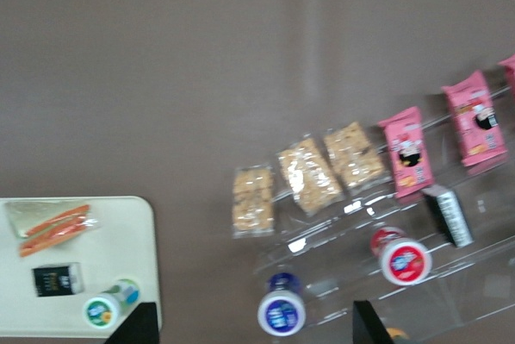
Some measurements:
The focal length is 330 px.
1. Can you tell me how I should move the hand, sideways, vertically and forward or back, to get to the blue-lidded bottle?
0.011 m right, 0.128 m down and 0.239 m forward
